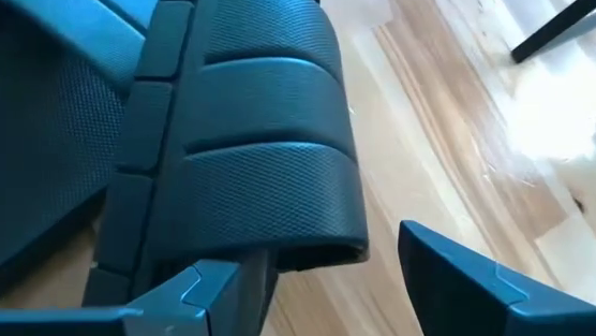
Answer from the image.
The depth of the point at <323, 100> is 10.4 cm.
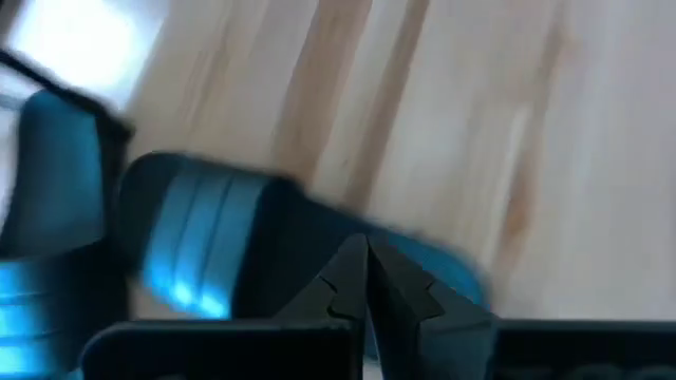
The depth of the point at <424, 74> is 25.7 cm.
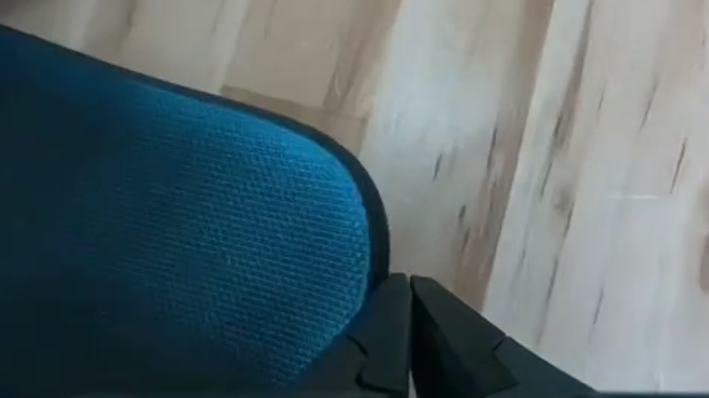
The depth of the point at <42, 185> is 12.2 cm.
